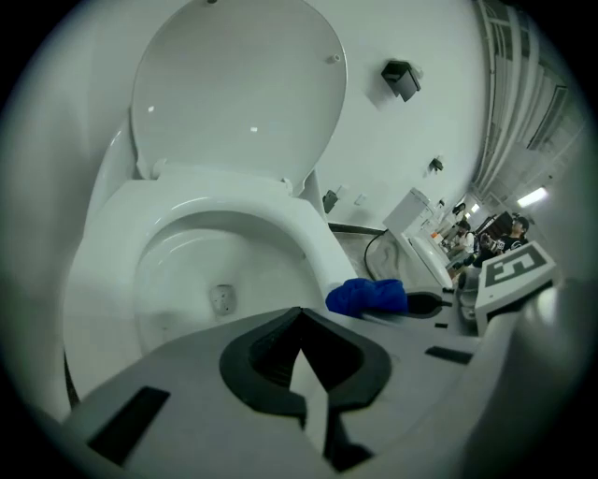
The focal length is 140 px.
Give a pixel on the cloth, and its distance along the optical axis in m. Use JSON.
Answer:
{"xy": [368, 297], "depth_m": 0.137}

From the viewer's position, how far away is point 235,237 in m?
0.287

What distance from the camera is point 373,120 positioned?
532 millimetres

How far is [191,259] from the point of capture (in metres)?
0.245

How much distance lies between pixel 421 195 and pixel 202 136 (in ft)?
3.444

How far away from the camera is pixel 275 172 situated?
278 mm

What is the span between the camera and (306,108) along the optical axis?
8.58 inches

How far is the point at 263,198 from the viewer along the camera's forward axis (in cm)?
23.7

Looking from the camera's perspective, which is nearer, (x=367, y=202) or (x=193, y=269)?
(x=193, y=269)

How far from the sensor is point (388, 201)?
44.11 inches

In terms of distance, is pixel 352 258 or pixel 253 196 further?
pixel 352 258

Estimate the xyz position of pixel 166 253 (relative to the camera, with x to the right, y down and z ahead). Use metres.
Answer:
(-0.238, 0.025, 0.200)

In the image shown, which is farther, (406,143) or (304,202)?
(406,143)

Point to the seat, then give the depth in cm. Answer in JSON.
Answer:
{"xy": [281, 210], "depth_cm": 24.3}

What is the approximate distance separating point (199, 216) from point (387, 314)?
11.91 inches

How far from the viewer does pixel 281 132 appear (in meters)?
0.232

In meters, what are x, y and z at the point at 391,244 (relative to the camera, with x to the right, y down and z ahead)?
(0.693, 0.038, 0.937)

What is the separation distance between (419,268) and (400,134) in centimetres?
82.8

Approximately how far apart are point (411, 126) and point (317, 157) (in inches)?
35.54
